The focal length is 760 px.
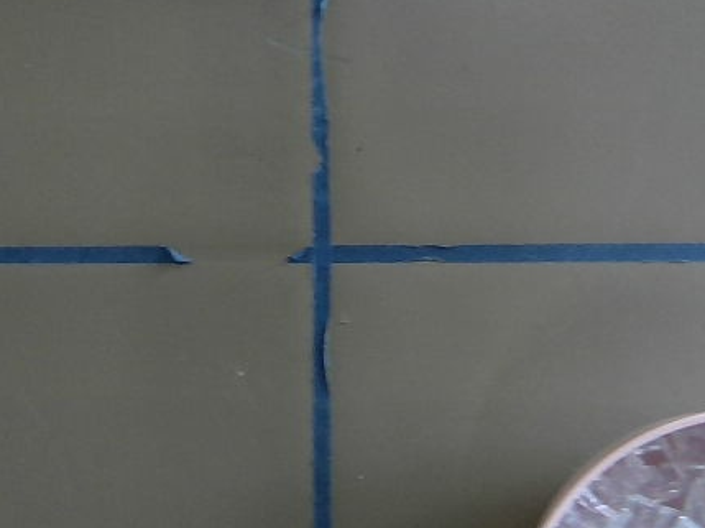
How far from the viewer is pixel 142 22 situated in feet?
1.425

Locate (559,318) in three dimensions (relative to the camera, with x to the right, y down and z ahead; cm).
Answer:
(11.1, 2.9, 40.4)

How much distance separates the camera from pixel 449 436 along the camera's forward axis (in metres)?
0.409

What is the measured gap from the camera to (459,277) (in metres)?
0.410

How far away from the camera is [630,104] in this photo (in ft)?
1.318

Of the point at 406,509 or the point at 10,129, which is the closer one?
the point at 406,509

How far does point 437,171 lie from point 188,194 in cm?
14.0

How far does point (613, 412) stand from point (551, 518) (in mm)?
112

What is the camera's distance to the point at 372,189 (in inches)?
16.42

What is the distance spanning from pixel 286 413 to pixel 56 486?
0.136 m

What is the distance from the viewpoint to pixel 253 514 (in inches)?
16.56

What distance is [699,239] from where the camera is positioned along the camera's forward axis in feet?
1.299

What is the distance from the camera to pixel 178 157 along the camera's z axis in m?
0.430

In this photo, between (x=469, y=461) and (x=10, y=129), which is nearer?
(x=469, y=461)

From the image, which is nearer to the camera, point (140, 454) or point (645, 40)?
point (645, 40)

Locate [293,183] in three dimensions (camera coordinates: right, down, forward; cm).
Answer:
(-3.3, -4.5, 42.2)

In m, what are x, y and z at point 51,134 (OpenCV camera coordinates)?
(-0.170, -0.074, 0.439)

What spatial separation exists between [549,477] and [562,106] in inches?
7.87

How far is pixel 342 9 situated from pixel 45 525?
33.1cm

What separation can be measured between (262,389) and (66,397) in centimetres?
11.1

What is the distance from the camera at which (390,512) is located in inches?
16.21
